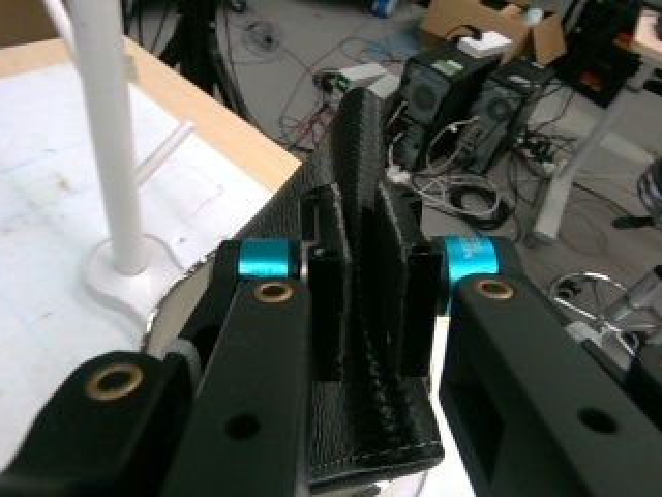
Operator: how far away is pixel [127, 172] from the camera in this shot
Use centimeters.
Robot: roughly 24.2 centimeters
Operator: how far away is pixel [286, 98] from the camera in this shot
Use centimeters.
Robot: roughly 182.4 centimeters
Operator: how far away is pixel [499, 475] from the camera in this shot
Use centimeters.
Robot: roughly 6.3 centimeters
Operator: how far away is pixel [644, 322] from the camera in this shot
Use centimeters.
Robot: roughly 115.4 centimeters
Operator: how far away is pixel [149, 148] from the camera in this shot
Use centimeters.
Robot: roughly 40.5 centimeters
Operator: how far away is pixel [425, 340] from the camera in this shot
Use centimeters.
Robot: roughly 9.4 centimeters
